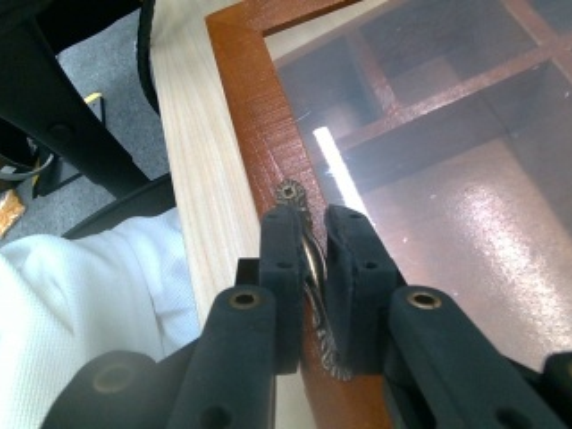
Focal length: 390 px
closer to viewer the surface at x=43, y=179 vs the surface at x=117, y=252 = surface at x=117, y=252
farther one between the surface at x=65, y=256 and the surface at x=56, y=201 = surface at x=56, y=201
direct distance the surface at x=122, y=43–the surface at x=65, y=256 (cm) = 157.3
camera depth of the surface at x=185, y=109 (cm) = 30.0
lens-to-surface at x=2, y=383 distance (cm) = 24.2
depth of the surface at x=122, y=43 (cm) = 160.0
direct distance the surface at x=56, y=201–the surface at x=2, y=383 (cm) = 132.1
